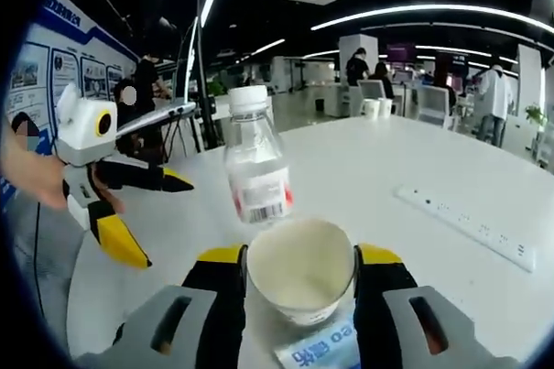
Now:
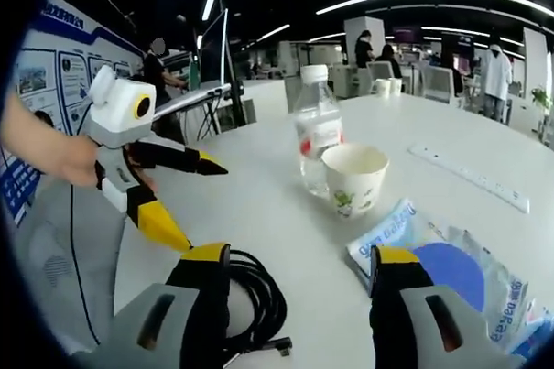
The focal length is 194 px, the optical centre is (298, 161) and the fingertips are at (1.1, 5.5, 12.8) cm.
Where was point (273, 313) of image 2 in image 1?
out of view
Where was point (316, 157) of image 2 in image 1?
[249, 220]
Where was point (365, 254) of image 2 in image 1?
[300, 360]
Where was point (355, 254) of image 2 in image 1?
[286, 359]
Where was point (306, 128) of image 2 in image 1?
[235, 182]
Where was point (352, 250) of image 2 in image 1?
[282, 356]
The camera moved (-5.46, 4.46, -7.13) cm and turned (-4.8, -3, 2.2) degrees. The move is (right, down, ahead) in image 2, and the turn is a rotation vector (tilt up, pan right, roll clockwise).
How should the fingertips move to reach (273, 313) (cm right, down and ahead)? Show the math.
In image 1: out of view, so can't triangulate
Depth ≈ 12.7 cm
Right of the camera ≈ -2.1 cm
Down from the camera ≈ 13.0 cm
Offset = (right, down, depth) − fingertips = (-2.1, 13.0, 12.7) − (1.1, 5.5, 12.8) = (-3.2, 7.5, -0.1) cm
Between the fingers? no
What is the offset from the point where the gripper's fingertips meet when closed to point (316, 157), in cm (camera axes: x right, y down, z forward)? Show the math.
In image 1: (249, 220)
Lens distortion: small
With the camera's turn undone = (249, 220) rotated by (4.8, 3, -2.2) degrees = (263, 204)
Parallax in x = 263 − 316 = -53 px
Pixels from centre = 263 − 298 = -35 px
Depth = (focal length × move right − pixels from centre × move ahead) / parallax = (194 × (-5.46) − (-35) × (-7.13)) / (-53) = (-1059.24 − 249.55) / (-53) = -1308.79 / (-53) = 24.7 cm
Right of the camera = (x − centre x) × depth / focal length = (316 − 298) × 24.7 / 194 = 2.3 cm
Down from the camera = (y − centre y) × depth / focal length = (157 − 161) × 24.7 / 194 = -0.5 cm
Offset = (right, down, depth) − fingertips = (2.3, -0.5, 24.7) − (1.1, 5.5, 12.8) = (1.2, -6.0, 11.9) cm
Between the fingers? no
